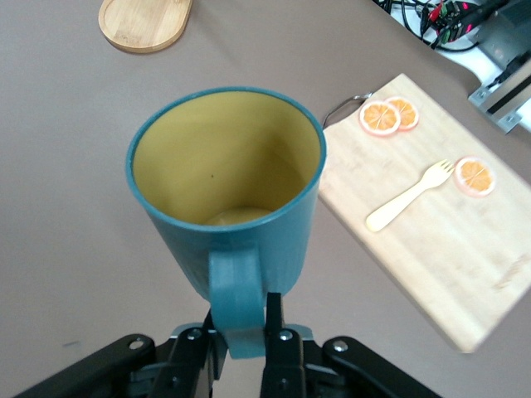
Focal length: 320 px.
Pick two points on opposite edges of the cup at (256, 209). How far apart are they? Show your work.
Actual size ≈ 11.0 cm
Edges: (188, 96), (298, 277)
Apparent size = √((298 - 188)² + (277 - 96)²) = 212 px
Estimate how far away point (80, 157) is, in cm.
44.6
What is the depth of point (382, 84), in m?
0.515
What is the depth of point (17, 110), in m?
0.462
